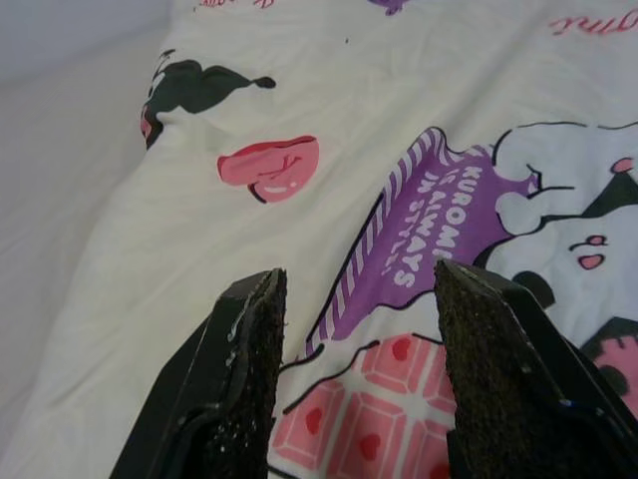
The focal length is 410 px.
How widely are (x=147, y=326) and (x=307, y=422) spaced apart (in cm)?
10.0

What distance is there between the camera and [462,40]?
1.089 ft

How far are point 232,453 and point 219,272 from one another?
163mm

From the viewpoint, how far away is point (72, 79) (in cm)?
77.6

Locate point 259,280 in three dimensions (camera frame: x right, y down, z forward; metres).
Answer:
(-0.015, 0.009, 0.096)

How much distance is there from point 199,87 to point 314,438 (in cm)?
34.8

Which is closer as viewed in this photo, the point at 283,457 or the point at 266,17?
the point at 283,457

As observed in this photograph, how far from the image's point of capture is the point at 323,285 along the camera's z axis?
0.199m

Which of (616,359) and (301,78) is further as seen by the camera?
(301,78)

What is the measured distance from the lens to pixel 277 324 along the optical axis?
0.328ft

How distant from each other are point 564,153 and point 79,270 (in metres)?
0.286

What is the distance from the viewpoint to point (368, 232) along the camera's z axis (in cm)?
21.1

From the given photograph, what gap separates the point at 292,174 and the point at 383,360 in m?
0.141

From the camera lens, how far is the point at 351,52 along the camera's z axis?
1.212 feet

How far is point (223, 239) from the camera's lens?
0.777 feet

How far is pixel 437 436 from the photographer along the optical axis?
14.8cm

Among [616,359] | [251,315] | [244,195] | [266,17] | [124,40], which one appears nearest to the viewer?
[251,315]

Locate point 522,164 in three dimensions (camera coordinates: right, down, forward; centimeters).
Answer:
(10.8, -4.2, 22.0)

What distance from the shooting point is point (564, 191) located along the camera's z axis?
20.2 centimetres

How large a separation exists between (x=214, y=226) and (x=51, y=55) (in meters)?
0.842

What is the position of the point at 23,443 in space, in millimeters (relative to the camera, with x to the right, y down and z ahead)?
(-133, 89, 182)

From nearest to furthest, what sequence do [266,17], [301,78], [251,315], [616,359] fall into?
[251,315], [616,359], [301,78], [266,17]
